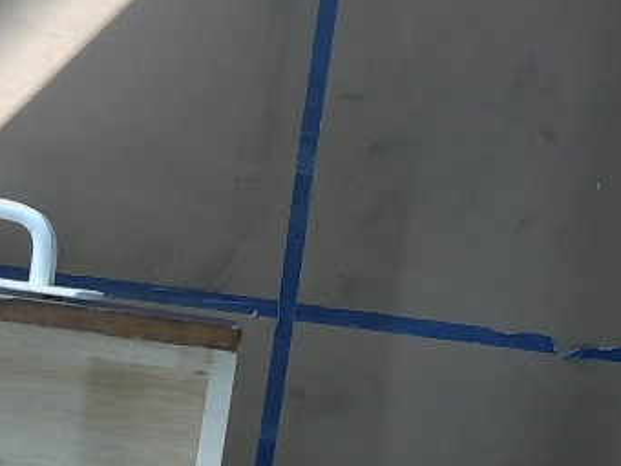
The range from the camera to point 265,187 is 18.2 inches.
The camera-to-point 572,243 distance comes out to 18.7 inches.
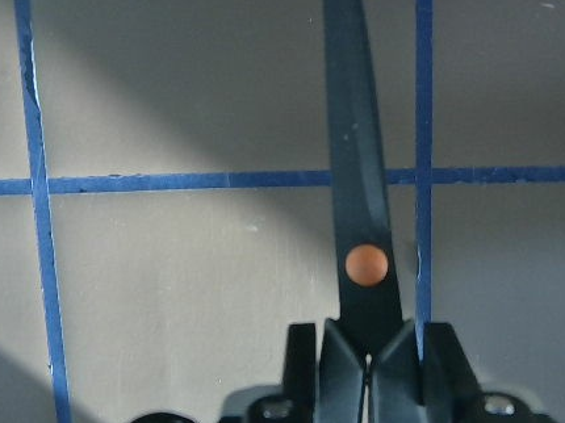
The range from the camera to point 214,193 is 15.0 inches.
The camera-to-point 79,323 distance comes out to 15.9 inches.
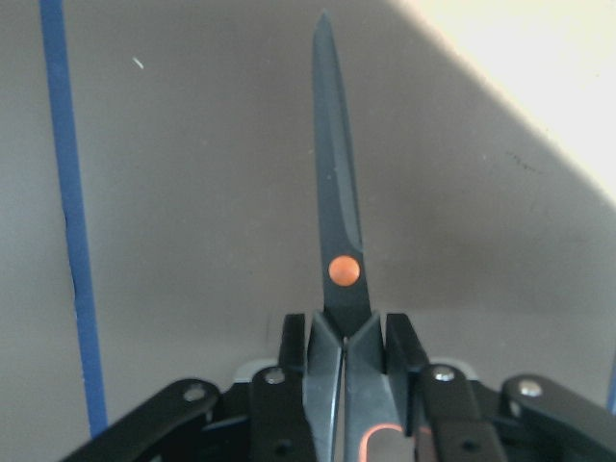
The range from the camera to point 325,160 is 5.7 inches.
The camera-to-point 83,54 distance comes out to 7.2 inches.
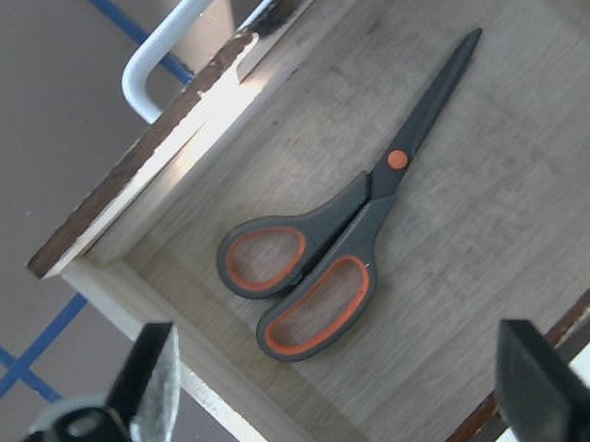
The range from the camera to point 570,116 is 12.8 inches.
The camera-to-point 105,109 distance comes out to 15.0 inches.
